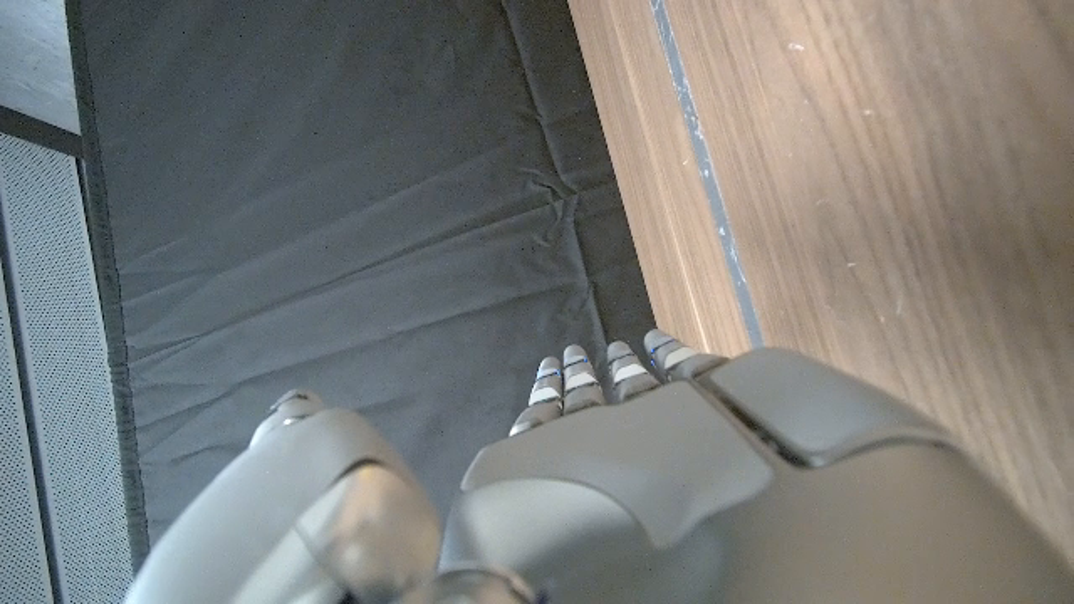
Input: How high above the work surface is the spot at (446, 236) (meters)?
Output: 0.254 meters
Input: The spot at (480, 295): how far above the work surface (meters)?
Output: 0.225 meters
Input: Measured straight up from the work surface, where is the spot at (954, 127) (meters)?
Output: 0.000 meters
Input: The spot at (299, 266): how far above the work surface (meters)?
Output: 0.494 meters
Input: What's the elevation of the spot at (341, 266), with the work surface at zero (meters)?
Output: 0.425 meters
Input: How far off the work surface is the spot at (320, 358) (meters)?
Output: 0.487 meters
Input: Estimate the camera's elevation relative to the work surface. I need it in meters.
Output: 0.115 meters
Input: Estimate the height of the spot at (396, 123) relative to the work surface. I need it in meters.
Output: 0.292 meters
